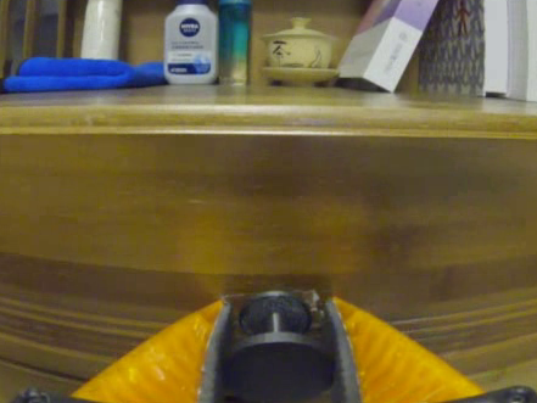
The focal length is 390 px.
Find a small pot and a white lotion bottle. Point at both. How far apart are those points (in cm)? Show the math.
Small pot: pixel (297, 45), depth ≈ 38.1 cm
White lotion bottle: pixel (102, 15), depth ≈ 39.2 cm
Gap in the image plane ≈ 23.1 cm
Depth gap = 39.2 - 38.1 = 1.1 cm
Straight-line distance = sqrt(gap in the image plane^2 + depth gap^2) = sqrt(23.1^2 + 1.1^2) = 23.1 cm
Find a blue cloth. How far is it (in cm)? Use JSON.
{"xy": [48, 76], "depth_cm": 31.1}
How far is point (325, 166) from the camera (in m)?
0.130
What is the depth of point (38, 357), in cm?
14.4
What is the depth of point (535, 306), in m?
0.149
